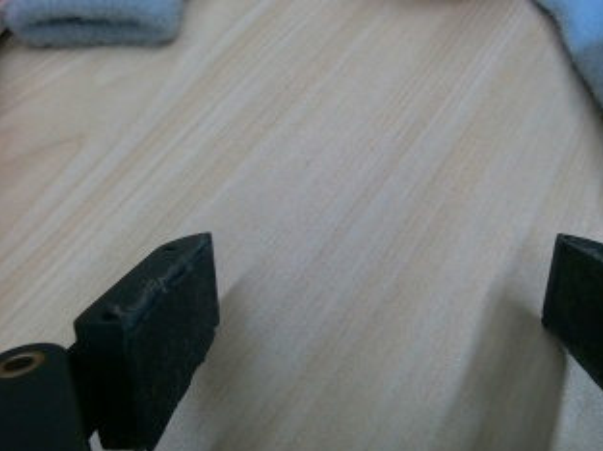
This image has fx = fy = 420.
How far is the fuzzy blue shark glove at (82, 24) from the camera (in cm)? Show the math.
True size ≈ 5.6 cm
Edge pixels: (6, 24), (180, 24)
Apparent size = 180 − 6 = 174 px
Distance = focal length × true size ÷ apparent size = 420 × 5.6 ÷ 174 = 13.5 cm
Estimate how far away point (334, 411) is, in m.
0.09
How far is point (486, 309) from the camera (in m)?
0.10
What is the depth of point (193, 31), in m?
0.15
